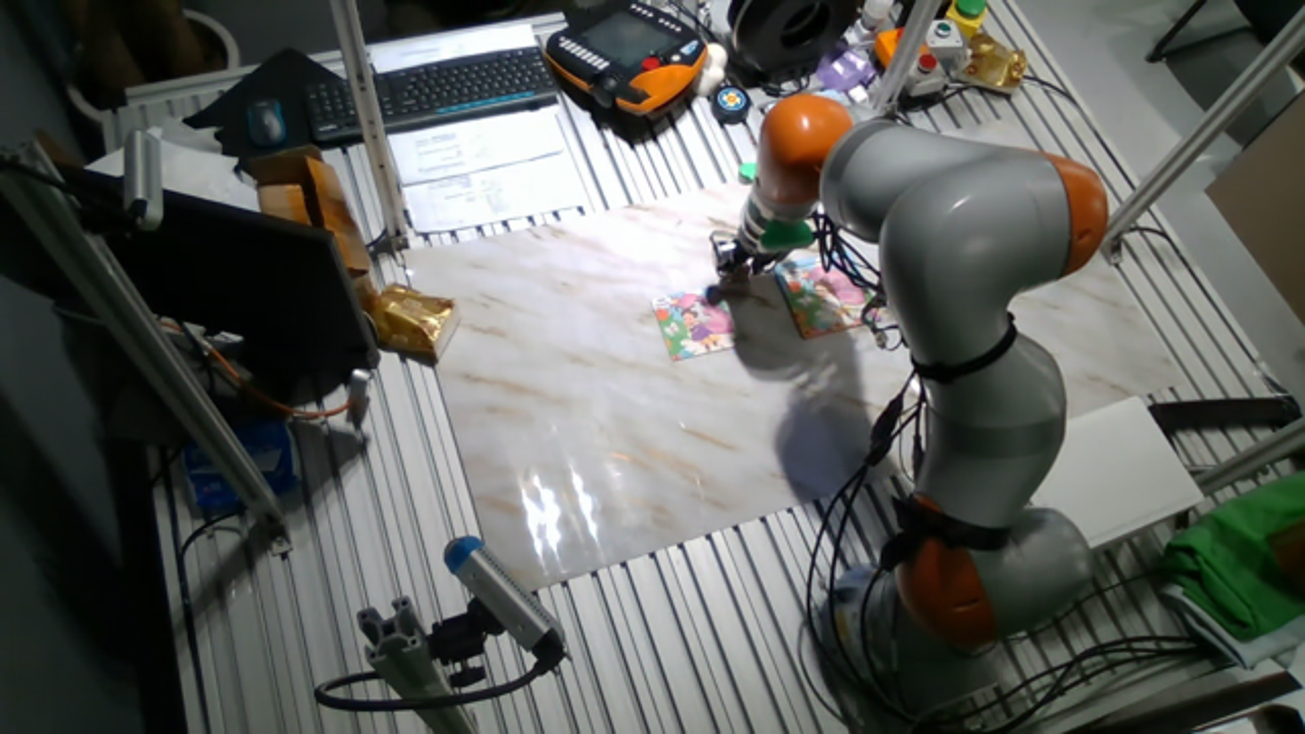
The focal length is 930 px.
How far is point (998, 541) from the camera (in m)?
0.930
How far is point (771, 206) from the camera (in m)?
1.293
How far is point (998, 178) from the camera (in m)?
0.837
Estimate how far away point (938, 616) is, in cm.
95.7
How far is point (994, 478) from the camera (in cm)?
91.3
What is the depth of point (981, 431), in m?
0.903
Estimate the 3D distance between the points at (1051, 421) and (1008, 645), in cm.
24.7
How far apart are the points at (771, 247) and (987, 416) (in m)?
0.587
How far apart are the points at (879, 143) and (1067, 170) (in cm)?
21.2
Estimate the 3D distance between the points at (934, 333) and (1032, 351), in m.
0.103
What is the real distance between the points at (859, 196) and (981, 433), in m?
0.285
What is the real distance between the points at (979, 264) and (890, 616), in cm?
41.0
